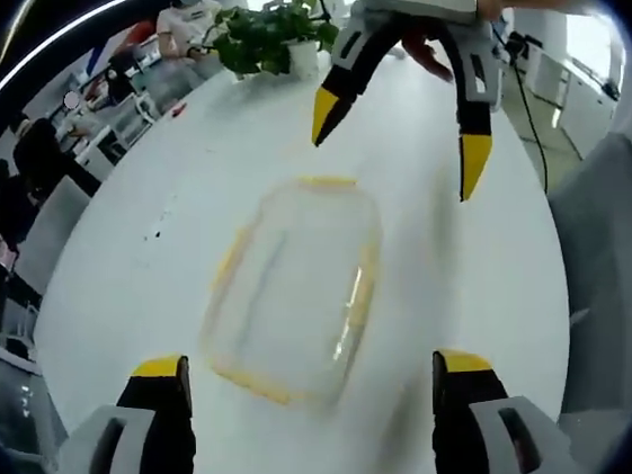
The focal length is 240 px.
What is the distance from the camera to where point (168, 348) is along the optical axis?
22.3 centimetres

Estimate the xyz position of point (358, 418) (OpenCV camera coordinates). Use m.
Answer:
(0.037, 0.152, 0.156)

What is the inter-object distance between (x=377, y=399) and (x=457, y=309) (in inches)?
4.33

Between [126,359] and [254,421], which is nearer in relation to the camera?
[254,421]

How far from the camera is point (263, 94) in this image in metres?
0.56

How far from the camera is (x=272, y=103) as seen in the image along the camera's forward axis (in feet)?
1.67

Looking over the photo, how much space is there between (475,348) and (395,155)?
26.6 cm

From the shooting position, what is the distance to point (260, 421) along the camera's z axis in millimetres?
167

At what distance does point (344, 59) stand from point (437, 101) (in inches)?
14.56

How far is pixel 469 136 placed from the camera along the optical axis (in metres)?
0.12

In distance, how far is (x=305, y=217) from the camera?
0.28 m

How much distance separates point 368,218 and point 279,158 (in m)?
0.19

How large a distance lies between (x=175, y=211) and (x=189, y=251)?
0.363 feet

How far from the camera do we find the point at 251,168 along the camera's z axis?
1.206 ft

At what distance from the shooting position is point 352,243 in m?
0.25

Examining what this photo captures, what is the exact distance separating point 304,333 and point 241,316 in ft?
0.23

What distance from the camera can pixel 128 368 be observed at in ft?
0.70

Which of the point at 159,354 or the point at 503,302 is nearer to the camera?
the point at 503,302

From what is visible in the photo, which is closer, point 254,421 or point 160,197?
point 254,421

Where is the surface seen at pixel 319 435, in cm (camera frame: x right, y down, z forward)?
(0.4, 16.9, 15.3)

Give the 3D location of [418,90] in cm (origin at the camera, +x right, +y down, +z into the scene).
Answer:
(23.1, -33.2, 43.0)

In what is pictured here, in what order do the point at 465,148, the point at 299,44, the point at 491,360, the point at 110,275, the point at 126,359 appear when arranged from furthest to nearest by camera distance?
1. the point at 299,44
2. the point at 110,275
3. the point at 126,359
4. the point at 491,360
5. the point at 465,148

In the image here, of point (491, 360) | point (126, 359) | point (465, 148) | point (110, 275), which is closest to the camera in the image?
point (465, 148)
